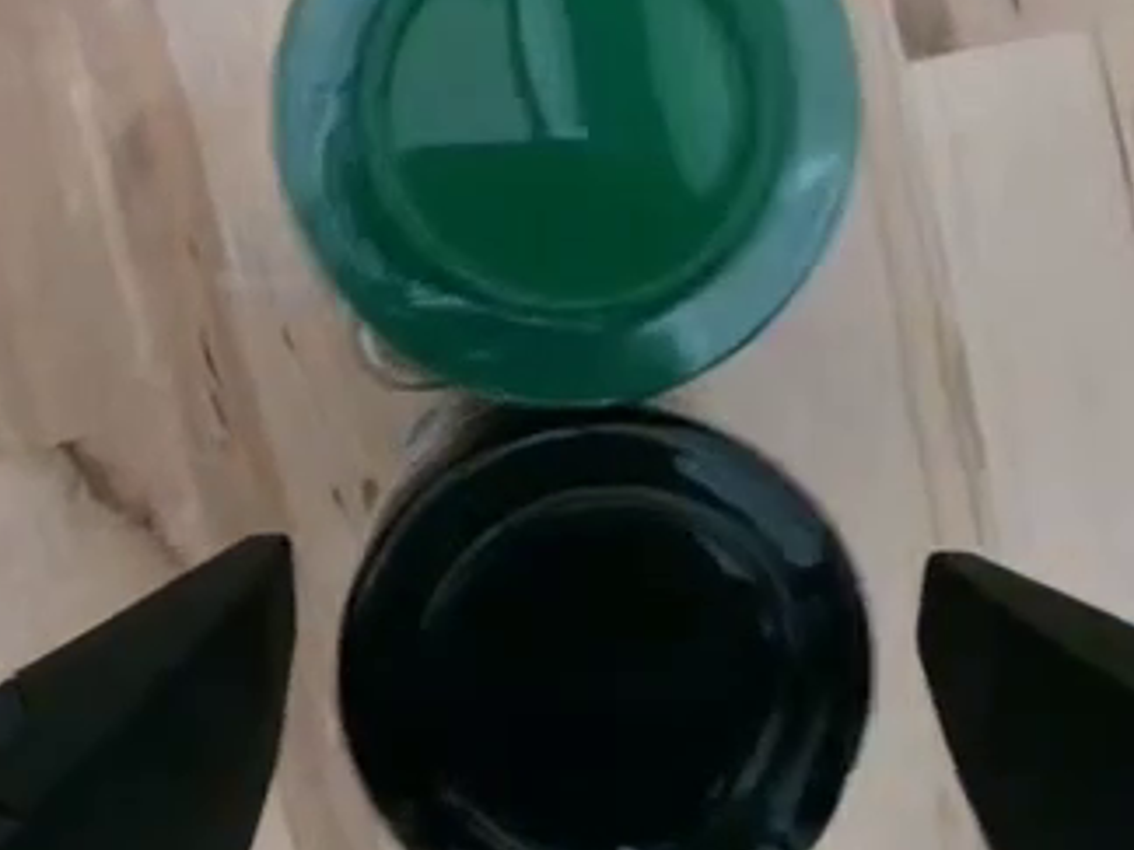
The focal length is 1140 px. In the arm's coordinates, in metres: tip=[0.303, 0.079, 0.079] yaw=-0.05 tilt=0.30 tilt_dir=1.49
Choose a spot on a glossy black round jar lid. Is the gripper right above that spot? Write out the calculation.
Glossy black round jar lid: at (610, 631)
Where the gripper would land: (618, 591)
Error right in the image ≈ -0.003 m
Error up in the image ≈ 0.002 m
Image right, in the arm's axes = (cos(yaw), sin(yaw)) = (cos(-0.05), sin(-0.05)) = (0.999, -0.050)
Image up, in the arm's axes = (-sin(yaw), cos(yaw)) = (0.050, 0.999)
Move = error right * image right + error up * image up = -0.003 * (0.999, -0.050) + 0.002 * (0.050, 0.999) = (-0.003, 0.002) m
Goal = tip + move = (0.303, 0.079) + (-0.003, 0.002) = (0.300, 0.081) m
Distance to move = sqrt((-0.003)^2 + 0.002^2) = 0.004 m
Lined up (within 0.02 m)? 0.004 < 0.02, so yes
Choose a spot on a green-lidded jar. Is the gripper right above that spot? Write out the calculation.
Green-lidded jar: at (568, 92)
Where the gripper would land: (618, 591)
Error right in the image ≈ -0.007 m
Error up in the image ≈ 0.043 m
Image right, in the arm's axes = (cos(yaw), sin(yaw)) = (cos(-0.05), sin(-0.05)) = (0.999, -0.050)
Image up, in the arm's axes = (-sin(yaw), cos(yaw)) = (0.050, 0.999)
Move = error right * image right + error up * image up = -0.007 * (0.999, -0.050) + 0.043 * (0.050, 0.999) = (-0.005, 0.043) m
Goal = tip + move = (0.303, 0.079) + (-0.005, 0.043) = (0.298, 0.122) m
Distance to move = sqrt((-0.005)^2 + 0.043^2) = 0.043 m
Lined up (within 0.02 m)? 0.043 >= 0.02, so no
